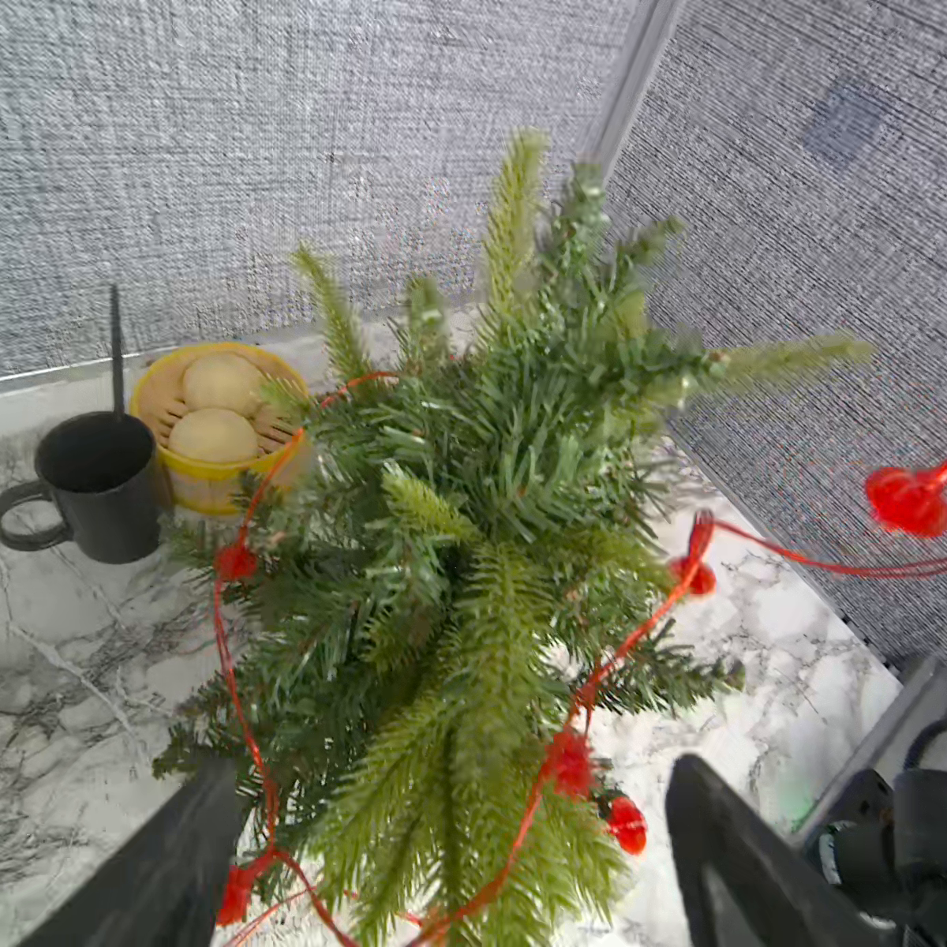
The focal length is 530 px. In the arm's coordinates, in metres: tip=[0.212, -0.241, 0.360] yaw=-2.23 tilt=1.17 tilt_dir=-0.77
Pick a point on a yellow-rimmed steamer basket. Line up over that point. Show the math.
Yellow-rimmed steamer basket: at (200, 481)
Spot straight below the gripper: (361, 851)
Gap right in the image ≈ -0.138 m
Gap up in the image ≈ 0.275 m
Image right, in the arm's axes = (cos(yaw), sin(yaw)) = (cos(-2.23), sin(-2.23)) = (-0.612, -0.790)
Image up, in the arm's axes = (-sin(yaw), cos(yaw)) = (0.790, -0.612)
Move = gap right · image right + gap up · image up = -0.138 · (-0.612, -0.790) + 0.275 · (0.790, -0.612) = (0.302, -0.059) m
New position = tip + move = (0.212, -0.241) + (0.302, -0.059) = (0.514, -0.300) m
Distance to move = √(0.302² + (-0.059)²) = 0.308 m
Already lined up (within 0.02 m)? 0.308 ≥ 0.02, so no
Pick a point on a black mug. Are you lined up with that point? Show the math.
Black mug: at (95, 455)
Spot straight below the gripper: (361, 851)
Gap right in the image ≈ -0.217 m
Gap up in the image ≈ 0.269 m
Image right, in the arm's axes = (cos(yaw), sin(yaw)) = (cos(-2.23), sin(-2.23)) = (-0.612, -0.790)
Image up, in the arm's axes = (-sin(yaw), cos(yaw)) = (0.790, -0.612)
Move = gap right · image right + gap up · image up = -0.217 · (-0.612, -0.790) + 0.269 · (0.790, -0.612) = (0.345, 0.007) m
New position = tip + move = (0.212, -0.241) + (0.345, 0.007) = (0.557, -0.234) m
Distance to move = √(0.345² + 0.007²) = 0.345 m
Lined up (within 0.02 m)? 0.345 ≥ 0.02, so no
